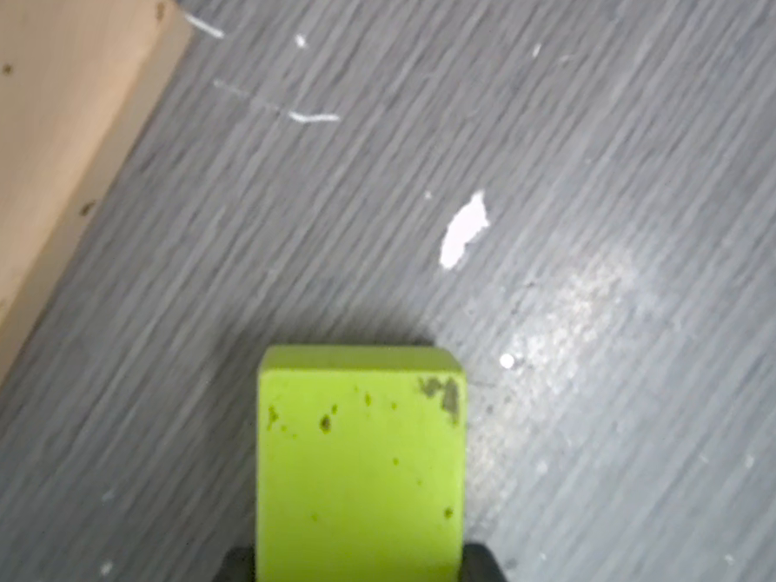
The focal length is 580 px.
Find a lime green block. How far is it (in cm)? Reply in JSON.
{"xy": [362, 410], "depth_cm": 8.0}
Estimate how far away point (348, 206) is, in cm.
9.5
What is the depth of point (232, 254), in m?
0.09
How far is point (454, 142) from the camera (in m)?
0.10
